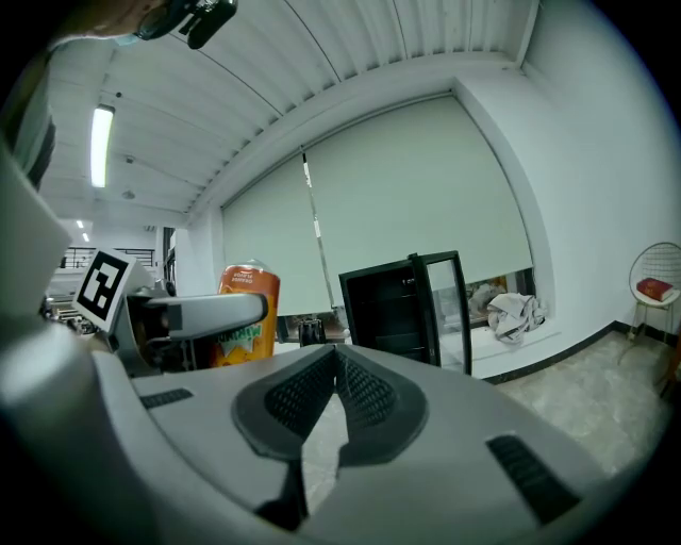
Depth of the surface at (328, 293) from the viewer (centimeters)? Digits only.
145.2

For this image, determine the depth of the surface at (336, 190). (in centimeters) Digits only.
139.6

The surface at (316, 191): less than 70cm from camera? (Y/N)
N

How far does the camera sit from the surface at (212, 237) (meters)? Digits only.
2.016

